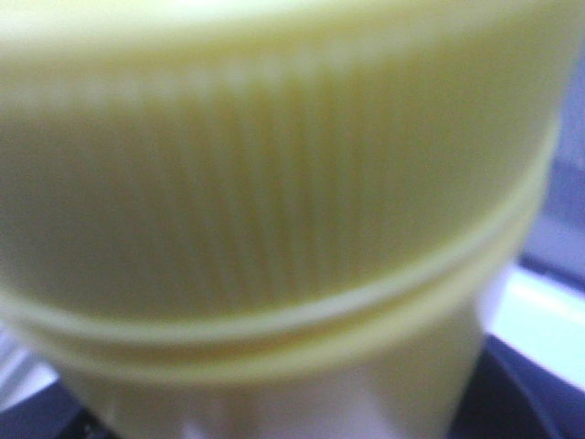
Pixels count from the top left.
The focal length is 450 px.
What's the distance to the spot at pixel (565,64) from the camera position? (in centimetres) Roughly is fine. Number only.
19

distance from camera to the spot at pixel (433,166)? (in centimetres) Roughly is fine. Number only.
8

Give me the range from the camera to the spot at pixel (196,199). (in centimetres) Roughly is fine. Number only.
7

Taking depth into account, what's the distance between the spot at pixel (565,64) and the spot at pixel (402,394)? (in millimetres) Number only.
178

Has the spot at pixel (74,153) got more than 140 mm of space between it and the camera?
No

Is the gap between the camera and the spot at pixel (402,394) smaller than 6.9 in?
Yes

